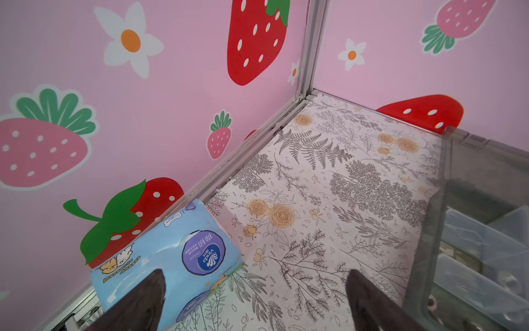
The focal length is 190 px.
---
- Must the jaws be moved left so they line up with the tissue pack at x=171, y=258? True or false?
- True.
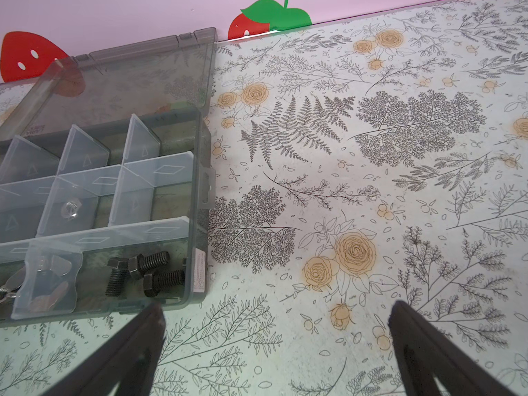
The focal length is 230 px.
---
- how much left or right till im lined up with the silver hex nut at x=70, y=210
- Left 221 millimetres.
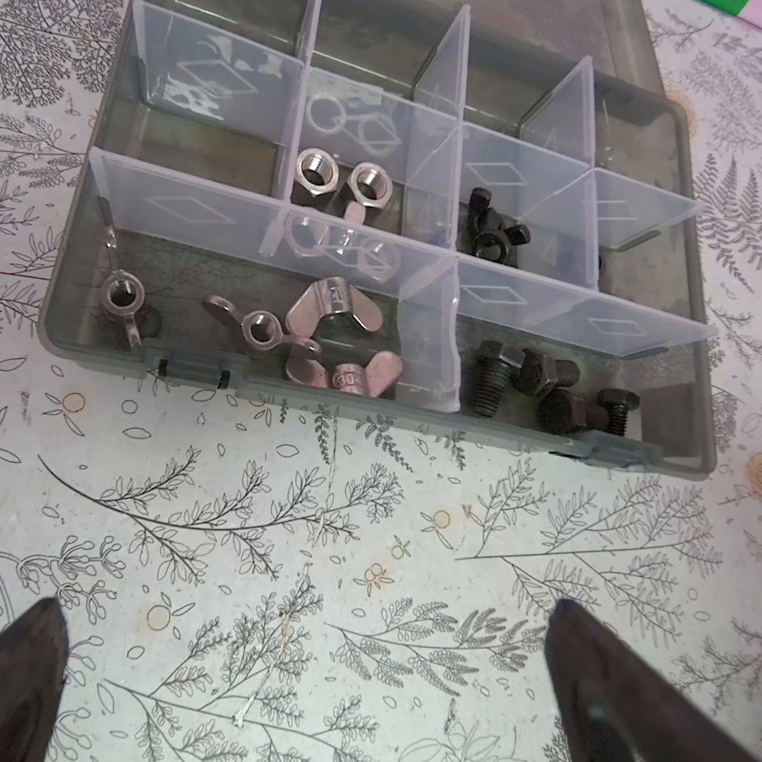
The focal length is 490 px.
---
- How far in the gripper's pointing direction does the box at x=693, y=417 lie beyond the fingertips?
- 136 millimetres.
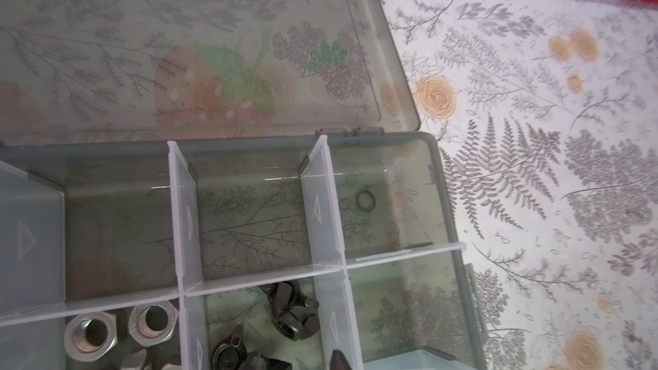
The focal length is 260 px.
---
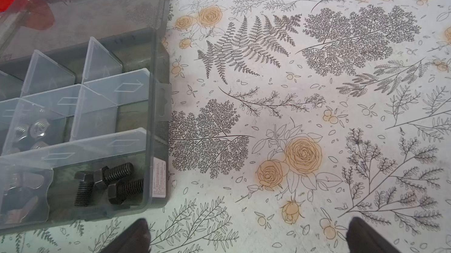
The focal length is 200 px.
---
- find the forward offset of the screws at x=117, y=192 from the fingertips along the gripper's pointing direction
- 93 millimetres.
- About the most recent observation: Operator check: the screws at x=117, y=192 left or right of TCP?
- Left.
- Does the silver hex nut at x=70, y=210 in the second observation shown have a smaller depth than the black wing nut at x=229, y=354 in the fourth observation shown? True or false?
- False.
